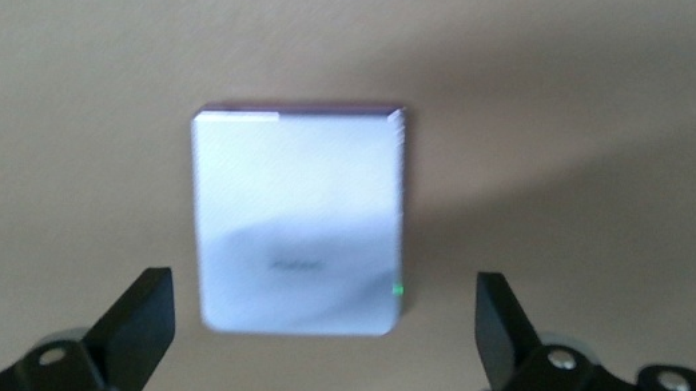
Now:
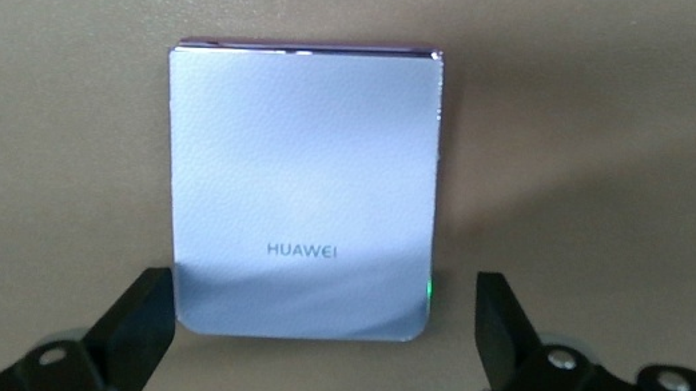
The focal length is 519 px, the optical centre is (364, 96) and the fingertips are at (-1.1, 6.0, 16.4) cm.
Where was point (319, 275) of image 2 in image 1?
[311, 285]
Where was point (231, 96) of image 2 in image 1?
[240, 151]
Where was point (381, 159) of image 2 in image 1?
[355, 196]
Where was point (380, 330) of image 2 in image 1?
[360, 326]
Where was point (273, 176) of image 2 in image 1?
[273, 210]
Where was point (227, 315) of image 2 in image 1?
[242, 316]
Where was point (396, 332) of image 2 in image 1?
[373, 328]
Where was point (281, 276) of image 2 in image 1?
[281, 286]
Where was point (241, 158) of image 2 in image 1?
[249, 196]
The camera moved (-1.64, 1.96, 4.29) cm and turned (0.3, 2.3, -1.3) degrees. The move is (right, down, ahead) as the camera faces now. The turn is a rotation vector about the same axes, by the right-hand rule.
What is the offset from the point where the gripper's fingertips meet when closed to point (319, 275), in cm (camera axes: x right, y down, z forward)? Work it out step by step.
In image 1: (311, 285)
Lens distortion: small
Without the rotation = (311, 285) rotated by (-0.3, -2.3, 1.3) degrees = (285, 288)
Parallax in x = 285 - 319 = -34 px
Pixels from centre = 285 - 364 = -79 px
Depth = (focal length × move right - pixels from centre × move ahead) / parallax = (519 × (-1.64) - (-79) × 4.29) / (-34) = (-851.16 - (-338.91)) / (-34) = -512.25 / (-34) = 15.1 cm
Right of the camera = (x - centre x) × depth / focal length = (319 - 364) × 15.1 / 519 = -1.3 cm
Down from the camera = (y - centre y) × depth / focal length = (275 - 96) × 15.1 / 519 = 5.2 cm
From the fingertips = (right, down, depth) - fingertips = (-1.3, 5.2, 15.1) - (-1.1, 6.0, 16.4) = (-0.2, -0.8, -1.3) cm
Between the fingers? yes
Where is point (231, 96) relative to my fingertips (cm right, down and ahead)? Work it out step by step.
In image 1: (240, 151)
Lens distortion: small
Without the rotation = (240, 151) rotated by (-0.3, -2.3, 1.3) degrees = (216, 151)
Parallax in y = 151 - 96 = 55 px
Pixels from centre = 151 - 96 = 55 px
Depth = (focal length × move down - pixels from centre × move ahead) / parallax = (519 × 1.96 - 55 × 4.29) / 55 = (1017.24 - 235.95) / 55 = 781.29 / 55 = 14.2 cm
Right of the camera = (x - centre x) × depth / focal length = (231 - 364) × 14.2 / 519 = -3.6 cm
Down from the camera = (y - centre y) × depth / focal length = (96 - 96) × 14.2 / 519 = 0.0 cm
From the fingertips = (right, down, depth) - fingertips = (-3.6, 0.0, 14.2) - (-1.1, 6.0, 16.4) = (-2.5, -6.0, -2.2) cm
Between the fingers? no
